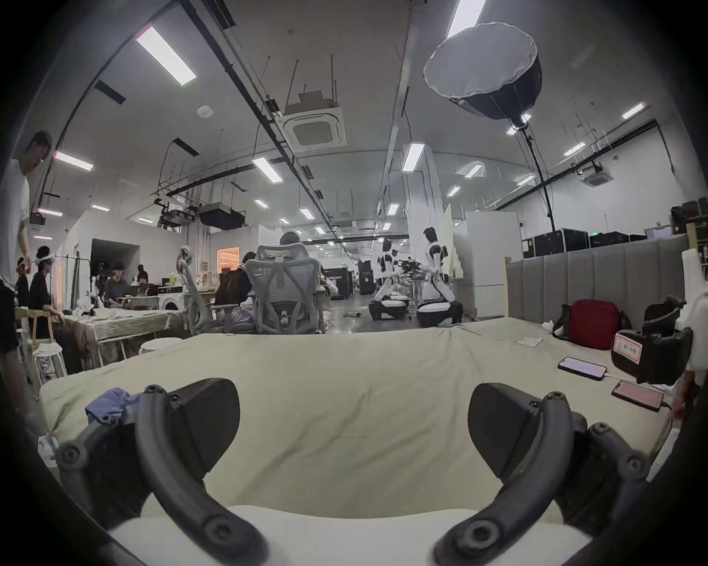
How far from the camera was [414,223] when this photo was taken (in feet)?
18.820

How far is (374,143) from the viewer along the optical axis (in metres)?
5.143

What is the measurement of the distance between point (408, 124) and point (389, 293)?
439.1 centimetres

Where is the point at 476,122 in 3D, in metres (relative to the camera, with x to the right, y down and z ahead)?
(3.267, -4.344, 3.926)

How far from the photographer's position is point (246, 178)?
5.761 metres

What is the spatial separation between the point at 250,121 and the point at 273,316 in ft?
16.570

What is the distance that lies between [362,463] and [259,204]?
8.266m

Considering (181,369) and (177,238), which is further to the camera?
(177,238)

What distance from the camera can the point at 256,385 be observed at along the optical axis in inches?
19.84

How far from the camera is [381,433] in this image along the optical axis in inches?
12.41

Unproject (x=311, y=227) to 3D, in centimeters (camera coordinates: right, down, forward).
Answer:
(-170.0, -218.2, 786.3)

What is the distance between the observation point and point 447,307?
2837mm

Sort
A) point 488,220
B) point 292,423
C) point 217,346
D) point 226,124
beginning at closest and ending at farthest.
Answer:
point 292,423 < point 217,346 < point 488,220 < point 226,124

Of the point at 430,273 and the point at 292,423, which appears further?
the point at 430,273

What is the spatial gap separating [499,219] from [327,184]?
5931 mm

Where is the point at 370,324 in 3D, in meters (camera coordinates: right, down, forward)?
(0.264, 0.708, 3.589)

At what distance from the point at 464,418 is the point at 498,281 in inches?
128.63

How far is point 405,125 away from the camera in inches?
172.19

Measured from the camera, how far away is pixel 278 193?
6.733 metres

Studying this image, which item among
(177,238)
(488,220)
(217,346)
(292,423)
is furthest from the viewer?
(177,238)

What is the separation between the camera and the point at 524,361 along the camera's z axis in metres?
0.485

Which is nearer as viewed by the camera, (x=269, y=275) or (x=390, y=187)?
(x=269, y=275)

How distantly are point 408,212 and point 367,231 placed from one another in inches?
91.07
